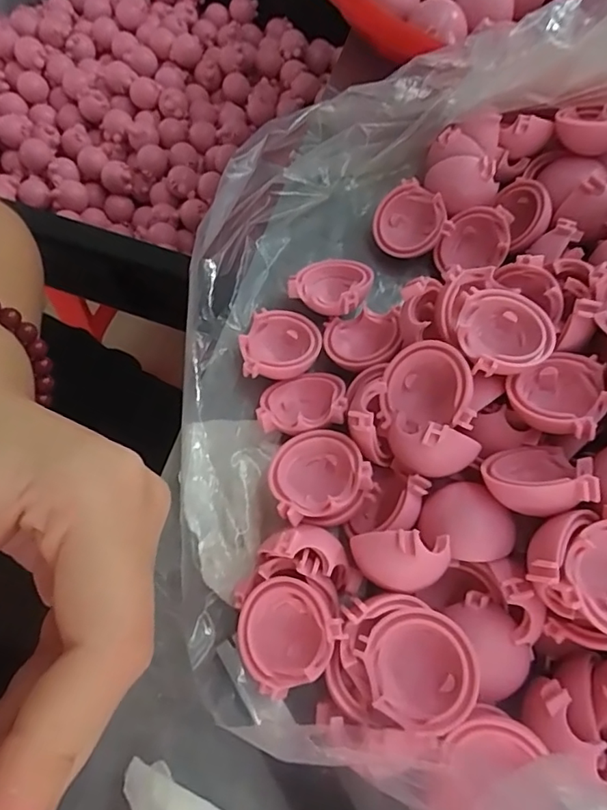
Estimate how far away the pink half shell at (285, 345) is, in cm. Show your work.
Edge pixels: (238, 344), (322, 344)
Actual span ≈ 3.1 cm
Span in pixels = 322 - 238 = 84 px
Focal length ≈ 530 px
Depth = focal length * actual span / span in pixels = 530 * 3.1 / 84 = 19.6 cm
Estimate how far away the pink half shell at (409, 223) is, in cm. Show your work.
Edge pixels: (410, 178), (410, 258)
Actual span ≈ 3.3 cm
Span in pixels = 258 - 178 = 80 px
Depth = focal length * actual span / span in pixels = 530 * 3.3 / 80 = 21.9 cm
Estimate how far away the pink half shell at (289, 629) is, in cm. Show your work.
Edge pixels: (283, 576), (283, 697)
Actual span ≈ 3.5 cm
Span in pixels = 697 - 576 = 121 px
Depth = focal length * actual span / span in pixels = 530 * 3.5 / 121 = 15.3 cm
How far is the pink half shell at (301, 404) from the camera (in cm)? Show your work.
Edge pixels: (256, 415), (345, 393)
Actual span ≈ 3.3 cm
Span in pixels = sqrt((345 - 256)^2 + (415 - 393)^2) = 92 px
Depth = focal length * actual span / span in pixels = 530 * 3.3 / 92 = 19.0 cm
